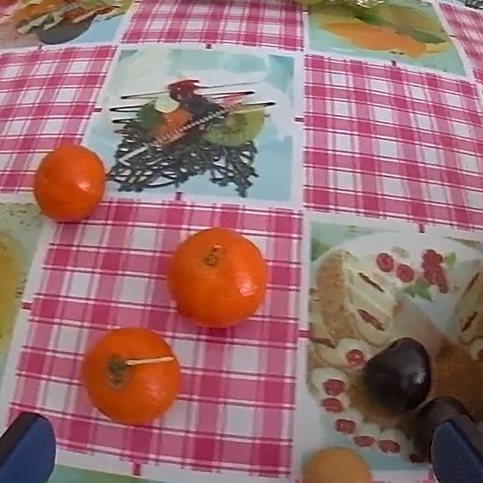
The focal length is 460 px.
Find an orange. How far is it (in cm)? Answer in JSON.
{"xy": [217, 270], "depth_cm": 17.1}
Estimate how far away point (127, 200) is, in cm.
22.2
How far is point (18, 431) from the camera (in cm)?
9.0
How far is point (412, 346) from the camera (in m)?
0.173
